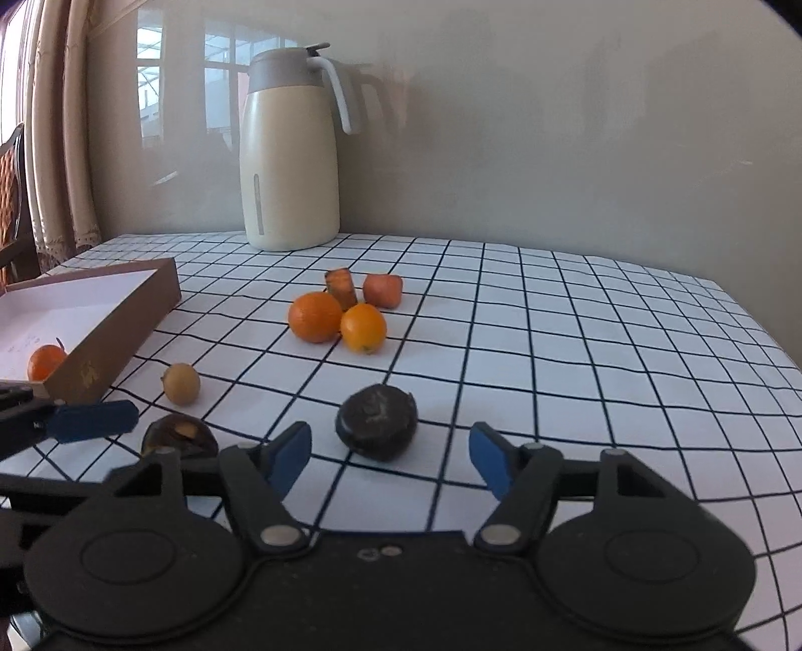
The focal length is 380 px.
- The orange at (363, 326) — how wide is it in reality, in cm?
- Looks like 3.2 centimeters.
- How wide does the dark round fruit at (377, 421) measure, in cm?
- Roughly 3.9 centimeters.
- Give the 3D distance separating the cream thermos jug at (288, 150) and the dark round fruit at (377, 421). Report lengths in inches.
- I'd say 14.8 inches.
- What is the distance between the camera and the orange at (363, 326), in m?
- I'd estimate 0.253 meters.
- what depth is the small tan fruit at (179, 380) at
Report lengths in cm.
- That's 20.4 centimeters.
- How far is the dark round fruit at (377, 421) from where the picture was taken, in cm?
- Around 17.6 centimeters.
